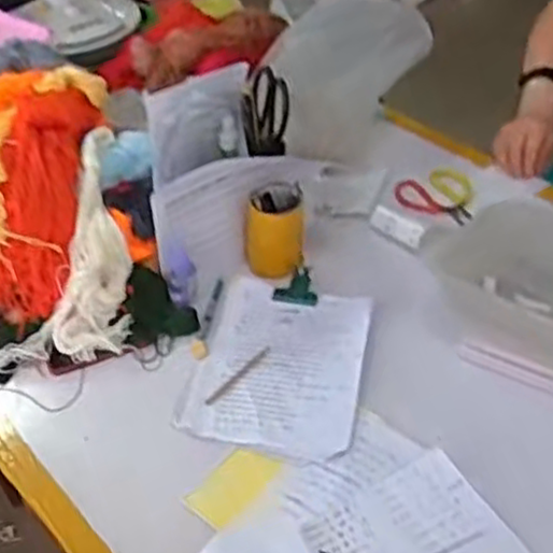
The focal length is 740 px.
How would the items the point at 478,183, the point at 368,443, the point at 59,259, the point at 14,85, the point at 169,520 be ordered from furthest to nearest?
the point at 478,183
the point at 14,85
the point at 59,259
the point at 368,443
the point at 169,520

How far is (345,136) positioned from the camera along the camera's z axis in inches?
57.73

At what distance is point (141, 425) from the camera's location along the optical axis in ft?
3.21

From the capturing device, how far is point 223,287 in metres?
1.19

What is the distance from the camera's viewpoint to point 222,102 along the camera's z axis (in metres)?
1.18

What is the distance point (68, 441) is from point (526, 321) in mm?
654

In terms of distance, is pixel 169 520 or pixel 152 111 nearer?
pixel 169 520

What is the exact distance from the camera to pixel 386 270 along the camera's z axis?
1.24 metres

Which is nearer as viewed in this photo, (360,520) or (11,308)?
(360,520)

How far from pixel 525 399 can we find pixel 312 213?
49.5 centimetres

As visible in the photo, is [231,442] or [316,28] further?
[316,28]

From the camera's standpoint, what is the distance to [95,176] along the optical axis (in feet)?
3.78

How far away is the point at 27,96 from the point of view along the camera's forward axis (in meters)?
1.15

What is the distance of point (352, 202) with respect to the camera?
140.4cm

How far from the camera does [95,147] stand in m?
1.19

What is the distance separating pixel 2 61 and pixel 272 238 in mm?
585

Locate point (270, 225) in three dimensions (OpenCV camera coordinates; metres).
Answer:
(-0.013, -0.074, 1.187)

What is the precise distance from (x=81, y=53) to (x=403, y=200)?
0.75 metres

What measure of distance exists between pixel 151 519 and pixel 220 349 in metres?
0.29

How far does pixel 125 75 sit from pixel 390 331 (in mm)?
786

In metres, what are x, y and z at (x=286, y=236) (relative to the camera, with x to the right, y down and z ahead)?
(0.012, -0.058, 1.201)

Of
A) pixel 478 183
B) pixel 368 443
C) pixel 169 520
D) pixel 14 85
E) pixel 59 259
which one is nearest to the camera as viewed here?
pixel 169 520

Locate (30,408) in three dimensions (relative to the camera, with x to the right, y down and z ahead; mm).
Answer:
(-352, 187, 1013)
